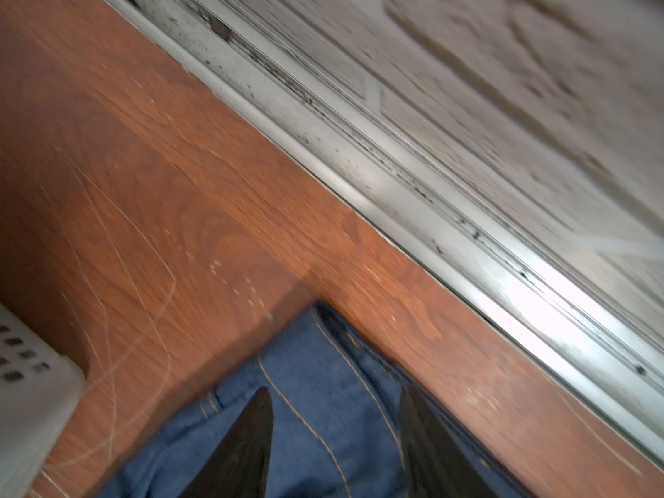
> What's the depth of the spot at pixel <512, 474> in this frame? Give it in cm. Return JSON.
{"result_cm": 15.0}
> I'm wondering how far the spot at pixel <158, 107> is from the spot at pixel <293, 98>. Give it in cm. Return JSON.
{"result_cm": 7.7}
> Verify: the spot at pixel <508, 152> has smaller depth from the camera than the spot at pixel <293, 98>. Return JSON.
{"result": true}
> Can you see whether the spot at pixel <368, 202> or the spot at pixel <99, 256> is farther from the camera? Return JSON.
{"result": "spot at pixel <99, 256>"}
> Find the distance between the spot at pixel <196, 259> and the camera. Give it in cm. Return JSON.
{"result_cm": 16.5}
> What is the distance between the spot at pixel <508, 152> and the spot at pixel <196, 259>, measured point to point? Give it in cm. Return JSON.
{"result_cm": 16.1}
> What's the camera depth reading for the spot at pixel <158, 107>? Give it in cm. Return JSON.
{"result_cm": 16.1}
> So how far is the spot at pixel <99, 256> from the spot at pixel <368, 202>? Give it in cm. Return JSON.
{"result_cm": 16.4}
